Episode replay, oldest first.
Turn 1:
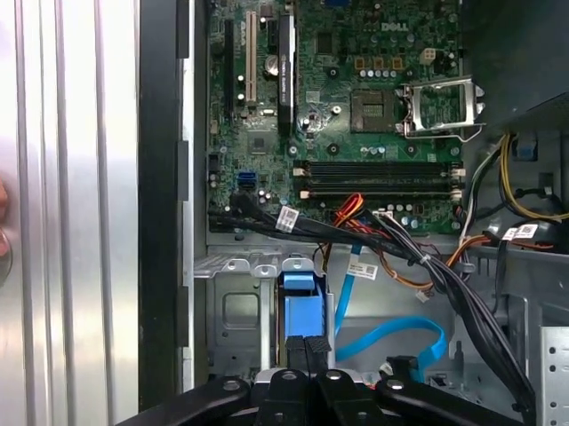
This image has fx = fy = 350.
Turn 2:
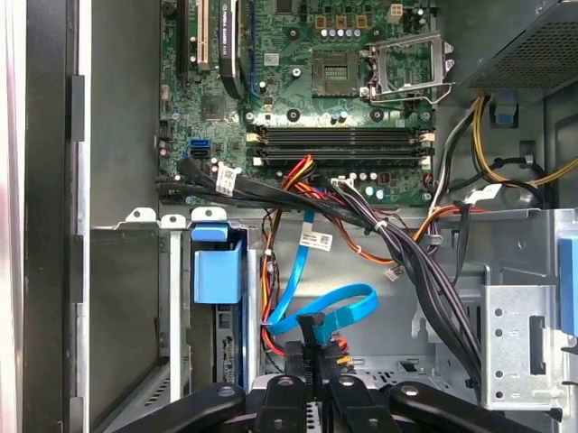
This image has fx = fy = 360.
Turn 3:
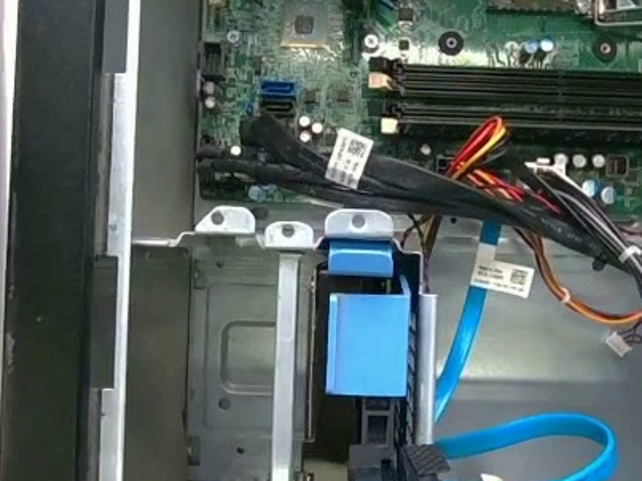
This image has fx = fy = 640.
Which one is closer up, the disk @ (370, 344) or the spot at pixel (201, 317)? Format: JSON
{"value": "disk @ (370, 344)"}
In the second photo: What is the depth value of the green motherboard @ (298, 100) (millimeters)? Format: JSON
{"value_mm": 322}
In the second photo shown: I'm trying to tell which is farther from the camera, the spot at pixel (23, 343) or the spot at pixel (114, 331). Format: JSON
{"value": "spot at pixel (114, 331)"}
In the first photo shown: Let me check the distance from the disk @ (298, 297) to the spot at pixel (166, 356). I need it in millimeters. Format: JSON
{"value_mm": 75}
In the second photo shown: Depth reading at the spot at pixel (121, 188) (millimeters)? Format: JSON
{"value_mm": 240}
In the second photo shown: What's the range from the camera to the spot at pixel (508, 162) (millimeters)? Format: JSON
{"value_mm": 326}
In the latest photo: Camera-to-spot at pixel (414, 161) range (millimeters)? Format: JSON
{"value_mm": 301}
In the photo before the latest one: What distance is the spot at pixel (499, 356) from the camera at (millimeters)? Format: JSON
{"value_mm": 172}
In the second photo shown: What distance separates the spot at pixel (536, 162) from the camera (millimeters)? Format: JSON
{"value_mm": 325}
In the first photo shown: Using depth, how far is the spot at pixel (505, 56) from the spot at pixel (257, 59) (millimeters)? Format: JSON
{"value_mm": 214}
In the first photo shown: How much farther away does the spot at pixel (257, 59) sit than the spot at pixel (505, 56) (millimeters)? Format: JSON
{"value_mm": 49}
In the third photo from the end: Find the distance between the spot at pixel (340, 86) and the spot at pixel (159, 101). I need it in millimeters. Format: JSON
{"value_mm": 212}
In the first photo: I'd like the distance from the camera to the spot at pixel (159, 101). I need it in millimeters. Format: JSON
{"value_mm": 180}
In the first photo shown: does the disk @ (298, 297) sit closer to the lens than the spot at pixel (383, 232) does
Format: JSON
{"value": true}
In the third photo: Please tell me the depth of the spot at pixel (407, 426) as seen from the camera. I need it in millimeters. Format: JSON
{"value_mm": 171}
